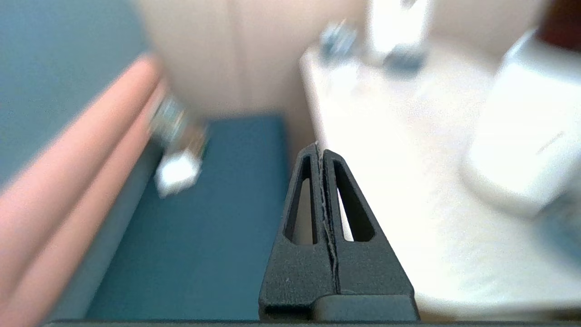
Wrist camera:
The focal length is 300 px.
Between pixel column 426, row 219 and pixel column 78, row 127, the nearer to the camera turns out to be pixel column 426, row 219.
The range from the camera to pixel column 29, row 214 is 0.531 m.
The camera is separated from pixel column 23, row 282 by 0.500 m.
Relative to pixel column 385, row 174, pixel column 352, row 100 is further back by 0.274 m.
